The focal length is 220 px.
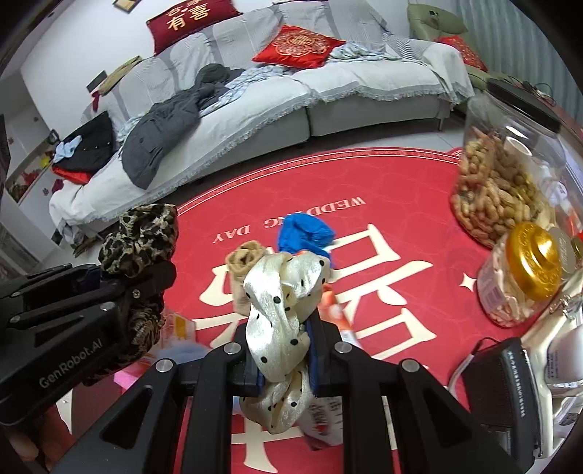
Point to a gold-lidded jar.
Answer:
[520,273]

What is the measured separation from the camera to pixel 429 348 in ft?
0.614

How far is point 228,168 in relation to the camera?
1295mm

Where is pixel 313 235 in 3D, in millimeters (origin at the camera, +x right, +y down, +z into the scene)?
(35, -17, 278)

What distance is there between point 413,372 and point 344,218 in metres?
0.272

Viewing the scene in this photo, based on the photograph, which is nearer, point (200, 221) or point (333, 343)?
point (333, 343)

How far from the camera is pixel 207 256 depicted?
1.131 feet

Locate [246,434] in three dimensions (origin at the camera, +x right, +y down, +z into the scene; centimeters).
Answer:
(-4.3, 20.6, 18.2)

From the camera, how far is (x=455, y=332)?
0.185 metres

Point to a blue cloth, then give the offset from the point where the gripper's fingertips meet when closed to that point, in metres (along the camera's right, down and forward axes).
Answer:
(304, 233), offset (0.022, -0.056, 0.149)

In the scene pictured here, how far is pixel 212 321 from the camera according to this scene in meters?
0.276

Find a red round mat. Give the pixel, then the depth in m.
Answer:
(401, 203), 0.304 m

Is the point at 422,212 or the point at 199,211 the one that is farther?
the point at 199,211

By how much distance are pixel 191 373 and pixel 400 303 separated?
22.9cm

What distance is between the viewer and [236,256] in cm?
24.7

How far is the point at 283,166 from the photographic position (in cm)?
43.1

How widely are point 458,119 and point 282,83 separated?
4.335 feet

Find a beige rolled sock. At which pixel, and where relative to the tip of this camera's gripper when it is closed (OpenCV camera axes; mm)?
(246, 259), offset (-44, -25, 115)

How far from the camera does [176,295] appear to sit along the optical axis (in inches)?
12.50

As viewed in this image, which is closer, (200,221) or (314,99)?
(200,221)

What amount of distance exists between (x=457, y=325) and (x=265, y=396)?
23.0 cm
